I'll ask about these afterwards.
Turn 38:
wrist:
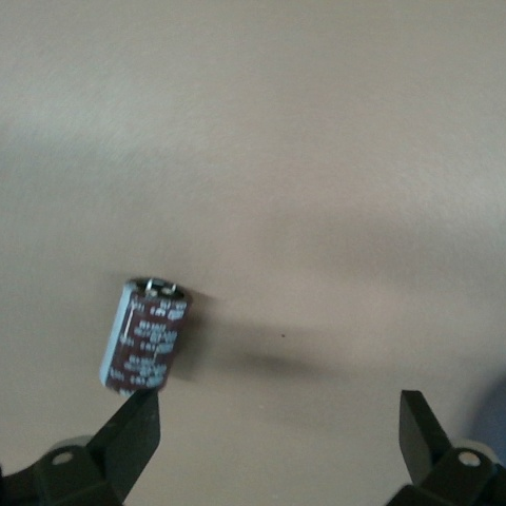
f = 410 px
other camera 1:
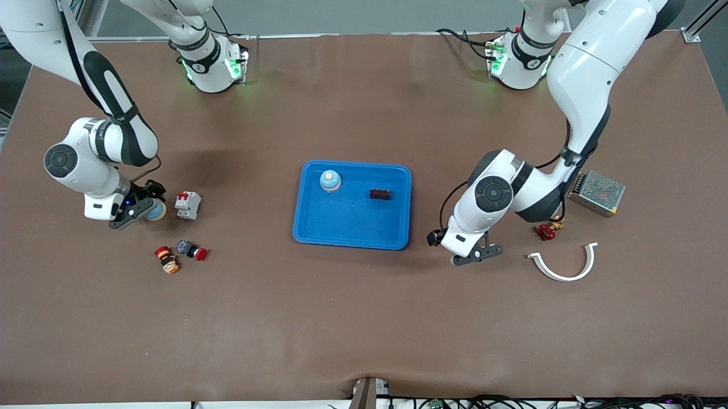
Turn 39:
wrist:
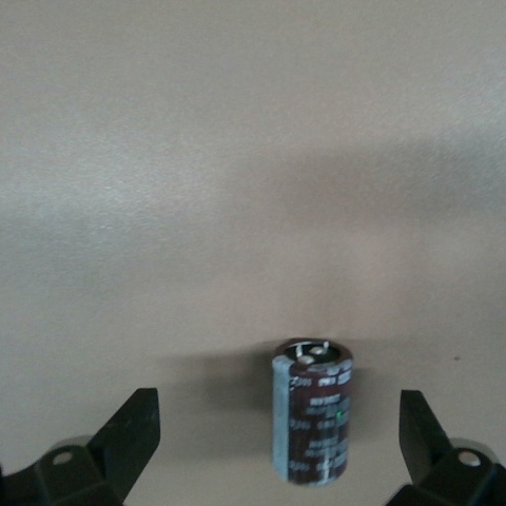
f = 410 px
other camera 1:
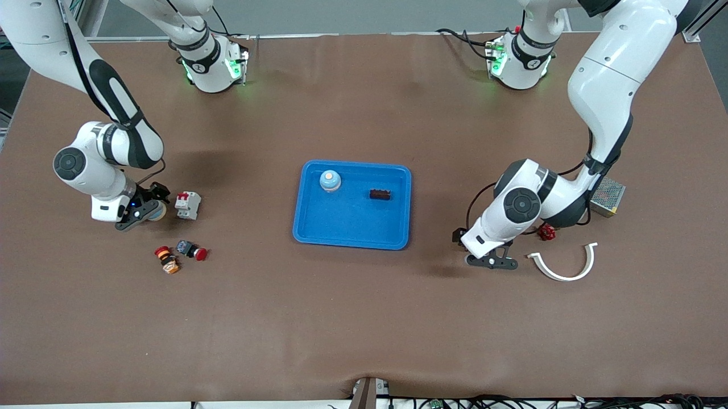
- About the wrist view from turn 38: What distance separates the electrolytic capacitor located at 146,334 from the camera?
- 17.1 centimetres
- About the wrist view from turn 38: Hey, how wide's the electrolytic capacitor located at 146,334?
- 2.8 centimetres
